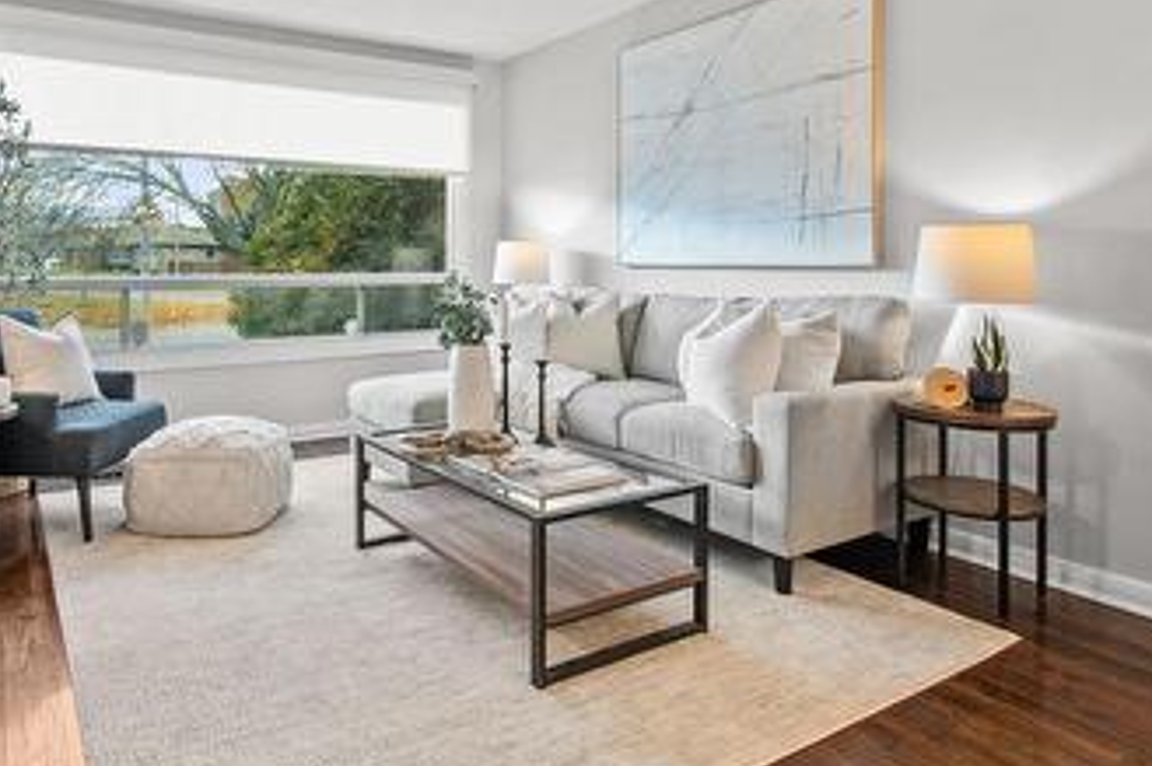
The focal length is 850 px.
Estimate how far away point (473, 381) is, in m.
3.096
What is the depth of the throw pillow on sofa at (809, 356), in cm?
321.3
